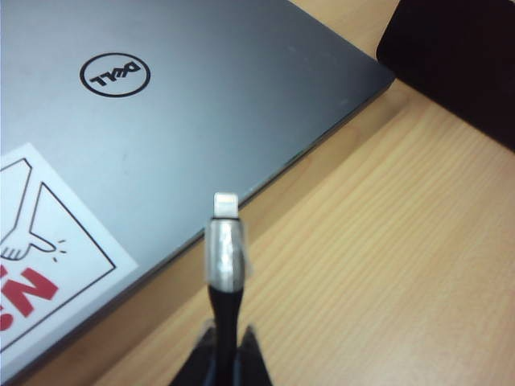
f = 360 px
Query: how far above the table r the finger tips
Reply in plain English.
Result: I'd estimate 82 mm.
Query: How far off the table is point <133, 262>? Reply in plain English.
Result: It's 20 mm up.
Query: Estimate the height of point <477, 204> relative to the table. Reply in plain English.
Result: It's 0 mm up.
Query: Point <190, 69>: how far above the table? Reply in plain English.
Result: Its height is 20 mm.
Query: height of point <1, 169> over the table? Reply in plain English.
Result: It's 20 mm up.
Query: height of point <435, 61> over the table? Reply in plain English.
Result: It's 31 mm up.
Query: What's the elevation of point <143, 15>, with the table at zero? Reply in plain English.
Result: It's 20 mm up.
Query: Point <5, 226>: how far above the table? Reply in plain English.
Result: Its height is 20 mm.
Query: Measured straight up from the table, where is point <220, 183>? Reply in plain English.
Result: It's 20 mm up.
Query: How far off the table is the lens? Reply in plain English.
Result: The camera is at 182 mm.
